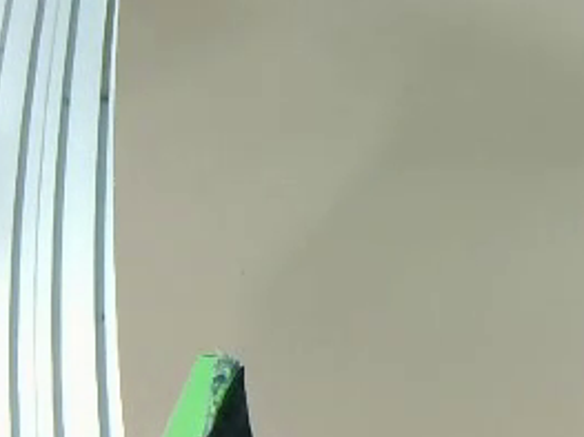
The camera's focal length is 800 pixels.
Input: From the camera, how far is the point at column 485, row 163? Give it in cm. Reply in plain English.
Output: Approximately 38.7 cm.
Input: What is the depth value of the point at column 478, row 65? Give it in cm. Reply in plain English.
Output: It's about 41.4 cm away.
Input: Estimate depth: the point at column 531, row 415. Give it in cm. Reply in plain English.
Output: That's 33.3 cm.
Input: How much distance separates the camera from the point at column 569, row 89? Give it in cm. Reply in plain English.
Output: Its depth is about 40.5 cm.
